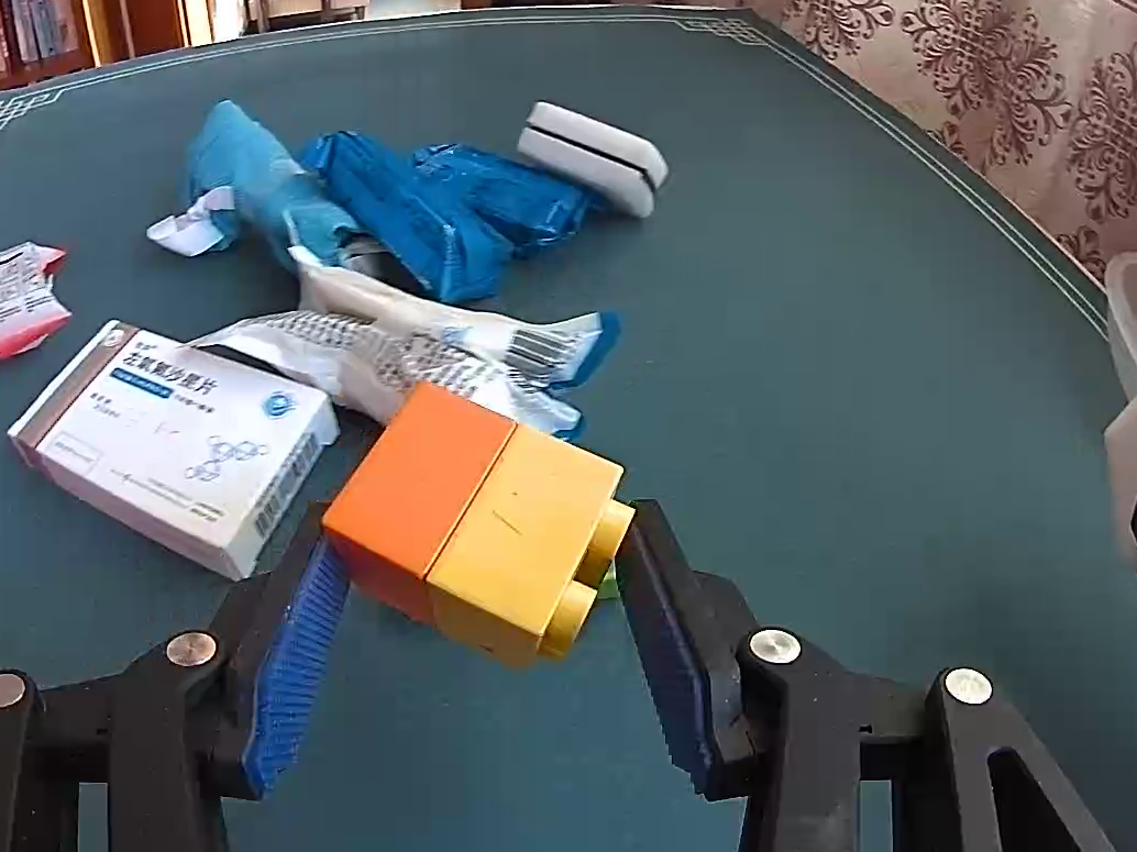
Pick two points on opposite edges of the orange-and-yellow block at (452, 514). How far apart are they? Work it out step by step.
Actual size ≈ 4.3 cm
Edges: (355, 471), (600, 581)
Size in the image = sqrt((600 - 355)^2 + (581 - 471)^2) = 269 px
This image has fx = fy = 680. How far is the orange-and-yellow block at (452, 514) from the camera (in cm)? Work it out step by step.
Depth = focal length * actual size / size in the image = 680 * 4.3 / 269 = 10.9 cm
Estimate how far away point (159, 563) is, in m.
0.181
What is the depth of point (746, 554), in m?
0.188
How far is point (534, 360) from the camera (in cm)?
19.2
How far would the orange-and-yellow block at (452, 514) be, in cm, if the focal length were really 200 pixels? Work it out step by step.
Depth = focal length * actual size / size in the image = 200 * 4.3 / 269 = 3.2 cm
